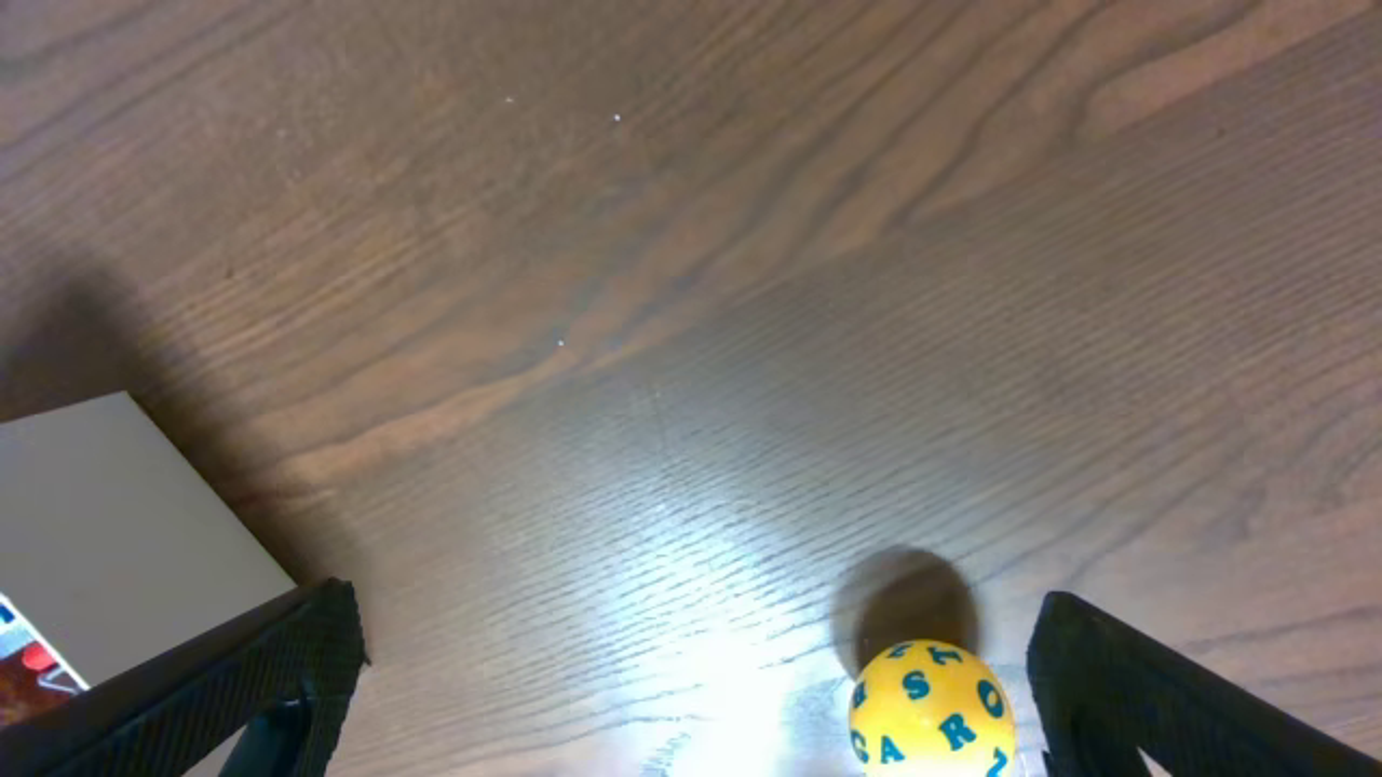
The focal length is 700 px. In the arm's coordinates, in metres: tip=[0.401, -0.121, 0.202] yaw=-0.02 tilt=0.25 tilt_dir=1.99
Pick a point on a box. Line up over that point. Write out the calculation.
Box: pixel (119, 529)
Spot straight below the gripper: (743, 369)
Gap right in the picture ≈ -0.266 m
Gap up in the picture ≈ -0.068 m
Picture right, in the arm's axes = (cos(yaw), sin(yaw)) = (cos(-0.02), sin(-0.02)) = (1.000, -0.020)
Picture up, in the arm's axes = (-sin(yaw), cos(yaw)) = (0.020, 1.000)
Move = gap right × picture right + gap up × picture up = -0.266 × (1.000, -0.020) + (-0.068) × (0.020, 1.000) = (-0.267, -0.063) m
New position = tip + move = (0.401, -0.121) + (-0.267, -0.063) = (0.134, -0.184) m
Distance to move = √((-0.267)² + (-0.063)²) = 0.274 m
Already lined up (within 0.02 m)? 0.274 ≥ 0.02, so no
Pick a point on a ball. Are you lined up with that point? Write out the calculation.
Ball: pixel (931, 709)
Spot straight below the gripper: (743, 369)
Gap right in the picture ≈ 0.077 m
Gap up in the picture ≈ -0.122 m
Picture right, in the arm's axes = (cos(yaw), sin(yaw)) = (cos(-0.02), sin(-0.02)) = (1.000, -0.020)
Picture up, in the arm's axes = (-sin(yaw), cos(yaw)) = (0.020, 1.000)
Move = gap right × picture right + gap up × picture up = 0.077 × (1.000, -0.020) + (-0.122) × (0.020, 1.000) = (0.075, -0.124) m
New position = tip + move = (0.401, -0.121) + (0.075, -0.124) = (0.476, -0.245) m
Distance to move = √(0.075² + (-0.124)²) = 0.145 m
Lined up (within 0.02 m)? 0.145 ≥ 0.02, so no
